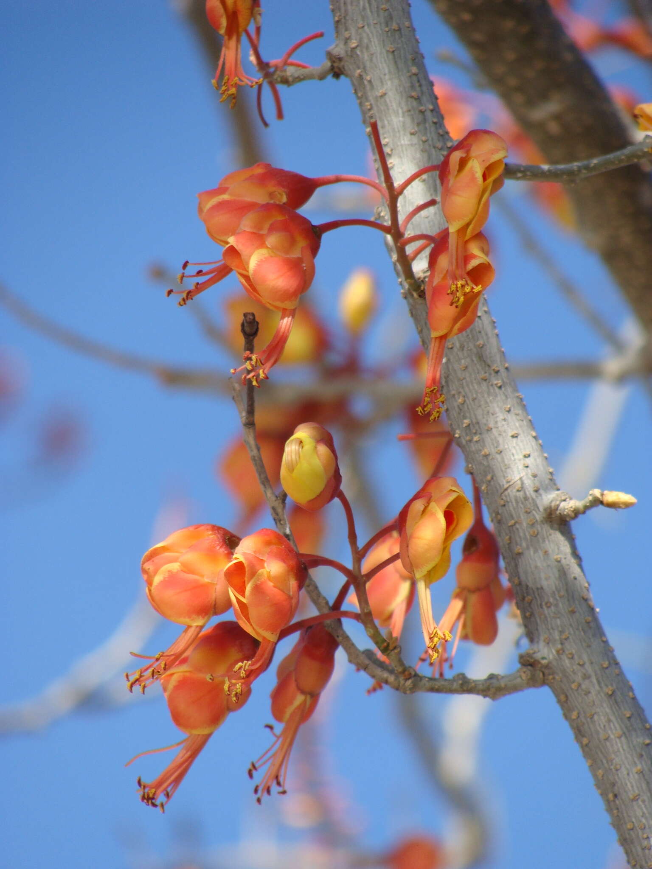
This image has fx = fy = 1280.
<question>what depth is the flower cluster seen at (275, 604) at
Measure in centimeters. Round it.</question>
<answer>28 centimeters</answer>
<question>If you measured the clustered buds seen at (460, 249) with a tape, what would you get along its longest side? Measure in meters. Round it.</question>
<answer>0.06 meters</answer>
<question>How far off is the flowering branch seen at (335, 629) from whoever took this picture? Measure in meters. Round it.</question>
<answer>0.31 meters</answer>
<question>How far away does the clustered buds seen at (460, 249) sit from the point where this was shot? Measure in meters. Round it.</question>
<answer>0.28 meters</answer>
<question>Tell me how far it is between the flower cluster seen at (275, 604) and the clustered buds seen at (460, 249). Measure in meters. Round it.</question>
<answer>0.09 meters</answer>
